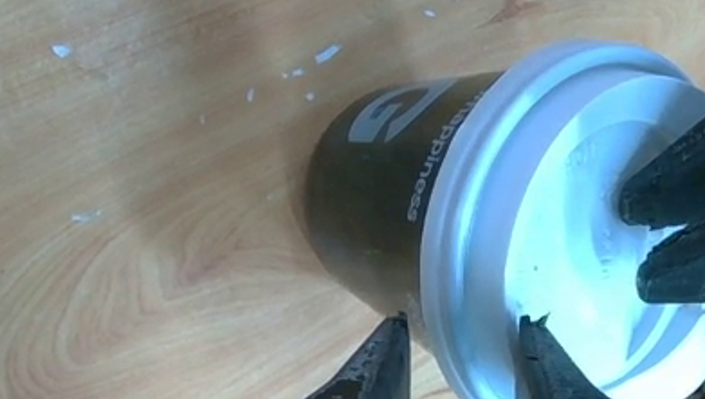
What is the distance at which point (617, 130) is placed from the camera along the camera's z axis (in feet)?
0.497

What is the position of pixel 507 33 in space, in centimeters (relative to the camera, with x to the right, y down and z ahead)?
(5.3, -5.6, 26.3)

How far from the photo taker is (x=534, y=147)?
143 mm

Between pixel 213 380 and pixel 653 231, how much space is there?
13.1 cm

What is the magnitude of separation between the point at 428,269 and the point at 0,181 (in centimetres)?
10.7

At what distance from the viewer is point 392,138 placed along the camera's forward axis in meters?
0.188

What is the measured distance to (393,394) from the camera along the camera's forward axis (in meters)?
0.107

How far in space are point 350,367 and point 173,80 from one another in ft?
0.384

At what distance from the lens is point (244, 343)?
231 millimetres

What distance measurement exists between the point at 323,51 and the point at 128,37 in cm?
5.4

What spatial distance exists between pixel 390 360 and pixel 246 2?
0.129m

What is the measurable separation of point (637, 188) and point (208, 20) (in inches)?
4.72

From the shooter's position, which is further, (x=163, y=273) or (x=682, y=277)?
(x=163, y=273)

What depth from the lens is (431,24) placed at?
0.810 ft

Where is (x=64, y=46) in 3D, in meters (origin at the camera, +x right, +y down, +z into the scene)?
(-0.067, -0.036, 0.196)

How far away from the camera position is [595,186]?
0.497 ft

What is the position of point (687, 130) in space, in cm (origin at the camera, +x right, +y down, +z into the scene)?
(6.6, -1.4, 14.8)

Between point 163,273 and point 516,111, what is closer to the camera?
point 516,111

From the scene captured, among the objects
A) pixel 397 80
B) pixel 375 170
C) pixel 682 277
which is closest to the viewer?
pixel 682 277

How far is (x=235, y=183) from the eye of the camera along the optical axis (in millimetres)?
223

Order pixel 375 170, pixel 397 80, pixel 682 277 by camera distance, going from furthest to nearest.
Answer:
pixel 397 80
pixel 375 170
pixel 682 277

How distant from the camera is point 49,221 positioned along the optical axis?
200mm

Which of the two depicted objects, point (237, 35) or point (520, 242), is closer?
point (520, 242)
